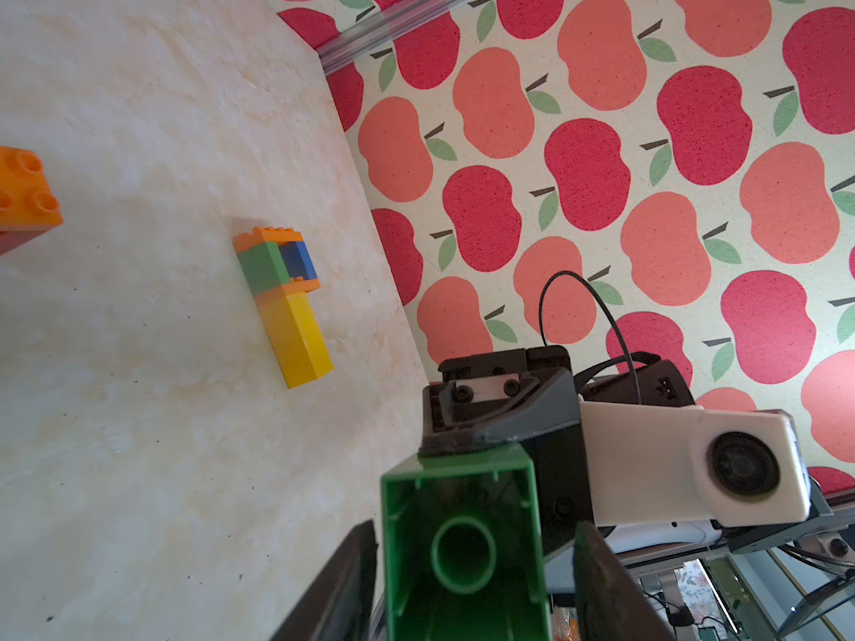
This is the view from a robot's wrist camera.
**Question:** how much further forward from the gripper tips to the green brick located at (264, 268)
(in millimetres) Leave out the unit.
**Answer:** 284

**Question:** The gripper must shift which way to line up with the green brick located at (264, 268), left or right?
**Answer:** left

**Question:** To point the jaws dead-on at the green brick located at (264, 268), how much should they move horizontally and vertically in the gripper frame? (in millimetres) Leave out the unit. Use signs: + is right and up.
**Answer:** [-189, -49]

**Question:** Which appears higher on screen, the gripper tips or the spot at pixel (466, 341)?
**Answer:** the spot at pixel (466, 341)

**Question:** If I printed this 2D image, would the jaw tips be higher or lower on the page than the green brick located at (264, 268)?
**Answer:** lower

